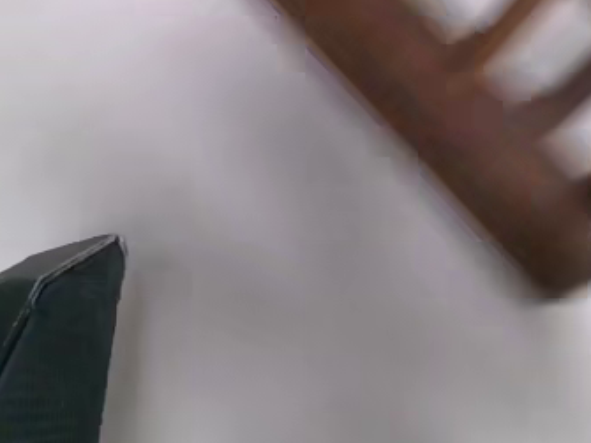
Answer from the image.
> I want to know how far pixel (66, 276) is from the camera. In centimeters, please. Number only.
8.0
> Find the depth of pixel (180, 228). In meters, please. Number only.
0.126
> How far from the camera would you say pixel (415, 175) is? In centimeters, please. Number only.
15.1
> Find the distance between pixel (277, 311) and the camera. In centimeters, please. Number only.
12.5
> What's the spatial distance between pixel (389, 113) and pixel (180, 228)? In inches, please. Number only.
1.9
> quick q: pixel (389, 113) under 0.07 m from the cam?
no
